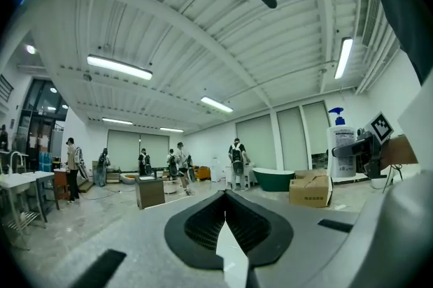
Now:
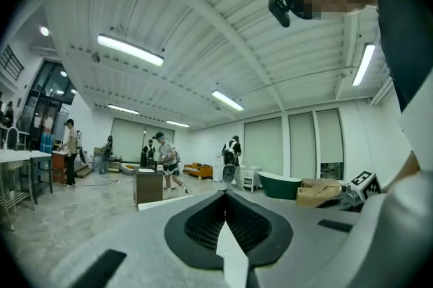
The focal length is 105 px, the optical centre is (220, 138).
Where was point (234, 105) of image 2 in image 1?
[223, 107]
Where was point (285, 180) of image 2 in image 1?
[279, 174]
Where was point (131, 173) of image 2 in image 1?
[132, 182]
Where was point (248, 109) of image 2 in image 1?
[238, 110]
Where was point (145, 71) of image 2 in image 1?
[135, 84]
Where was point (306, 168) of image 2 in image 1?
[298, 160]
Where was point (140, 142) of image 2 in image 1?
[137, 151]
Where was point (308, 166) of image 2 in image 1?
[299, 158]
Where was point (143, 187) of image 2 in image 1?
[146, 194]
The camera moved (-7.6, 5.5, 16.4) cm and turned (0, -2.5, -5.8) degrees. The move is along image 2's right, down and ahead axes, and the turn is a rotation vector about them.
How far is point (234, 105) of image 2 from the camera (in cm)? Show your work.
Match in image 1: (223, 107)
Lens distortion: small
Without the rotation = (223, 107) rotated by (0, 2.5, 5.8) degrees = (231, 108)
Parallax in x = 231 − 234 = -3 px, too small to triangulate
Estimated depth ≈ 283.8 cm
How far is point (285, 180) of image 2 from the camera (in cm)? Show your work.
Match in image 1: (279, 174)
Lens distortion: too large to triangulate
Estimated depth ≈ 238.5 cm
